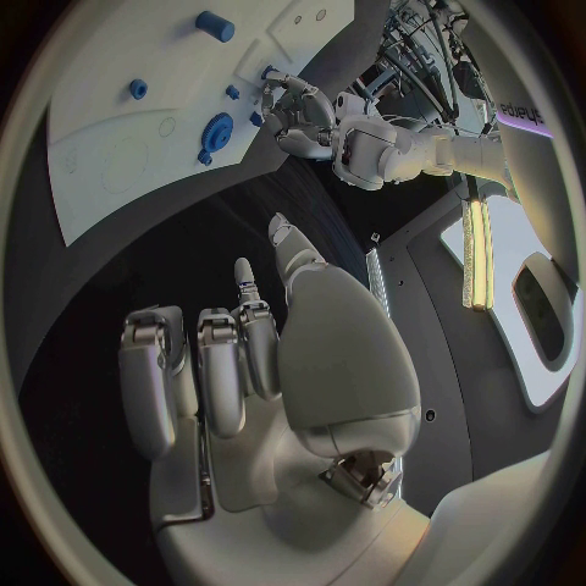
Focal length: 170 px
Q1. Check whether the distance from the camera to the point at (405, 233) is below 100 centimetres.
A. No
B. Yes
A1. A

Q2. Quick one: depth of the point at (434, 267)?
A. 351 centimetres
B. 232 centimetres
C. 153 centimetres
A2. C

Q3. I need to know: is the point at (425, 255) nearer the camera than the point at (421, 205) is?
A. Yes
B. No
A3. A

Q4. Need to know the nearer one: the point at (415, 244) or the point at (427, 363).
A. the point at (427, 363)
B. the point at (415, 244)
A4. A

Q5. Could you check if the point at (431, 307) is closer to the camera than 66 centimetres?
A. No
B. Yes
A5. A

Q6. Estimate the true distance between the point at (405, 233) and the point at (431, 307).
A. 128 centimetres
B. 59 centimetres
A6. A

